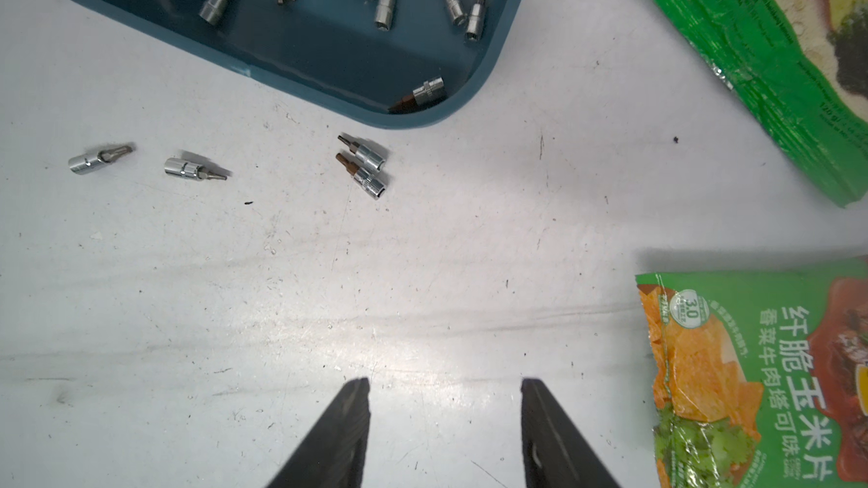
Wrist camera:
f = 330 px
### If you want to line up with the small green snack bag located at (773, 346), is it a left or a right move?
Easy: right.

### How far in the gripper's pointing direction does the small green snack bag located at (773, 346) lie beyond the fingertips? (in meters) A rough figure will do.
Around 0.07 m to go.

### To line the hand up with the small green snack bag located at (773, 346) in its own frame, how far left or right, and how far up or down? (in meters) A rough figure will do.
Move the gripper 0.19 m right and 0.06 m down.

